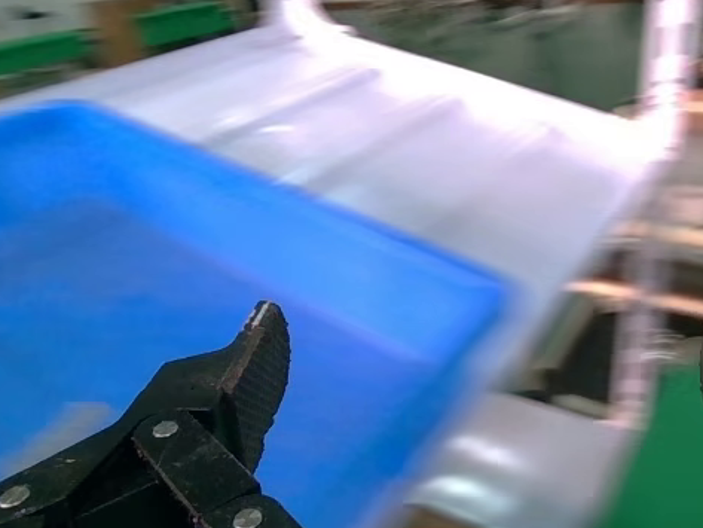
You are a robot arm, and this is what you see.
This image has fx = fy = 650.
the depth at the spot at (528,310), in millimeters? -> 371 mm
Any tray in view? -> yep
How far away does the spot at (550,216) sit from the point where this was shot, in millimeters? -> 477 mm
